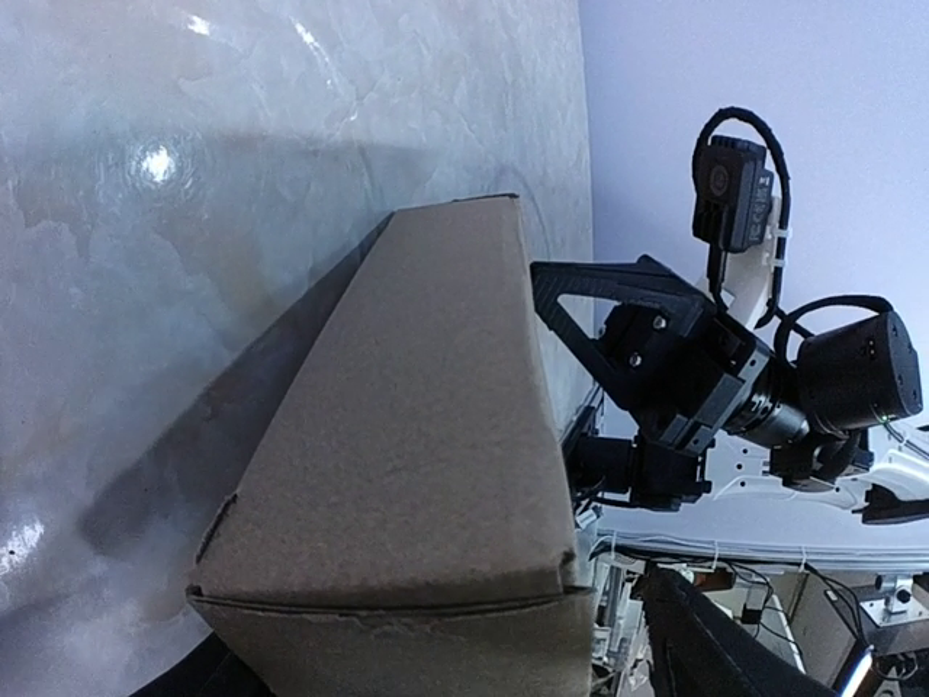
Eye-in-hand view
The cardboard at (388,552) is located 4 cm from the end effector's fingertips.
